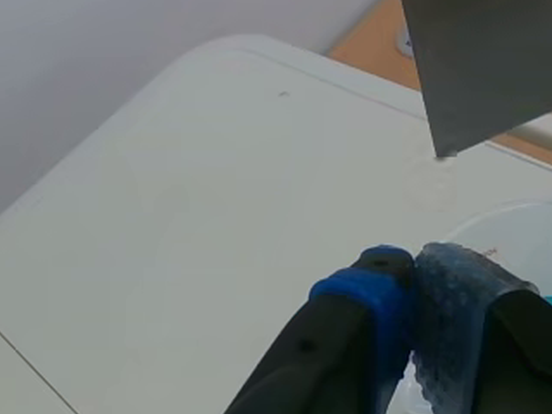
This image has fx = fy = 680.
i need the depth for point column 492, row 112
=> 5.9 in
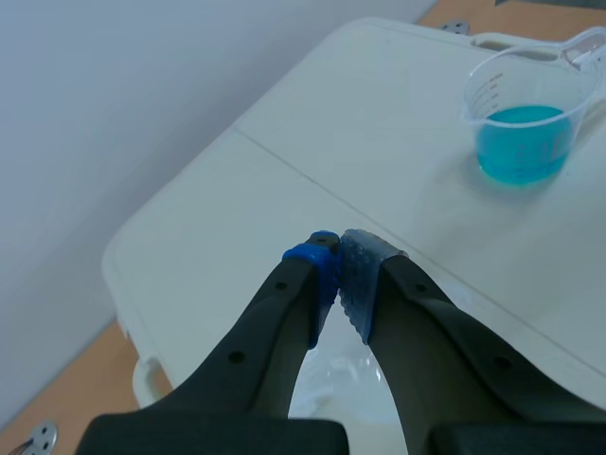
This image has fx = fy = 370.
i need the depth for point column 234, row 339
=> 2.9 in
